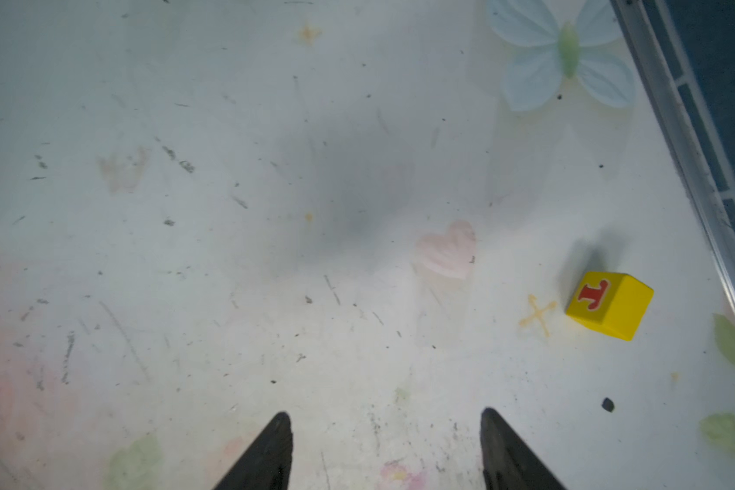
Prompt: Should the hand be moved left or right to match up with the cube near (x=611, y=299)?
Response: right

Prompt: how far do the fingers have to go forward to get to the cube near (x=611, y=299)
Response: 6.9 centimetres

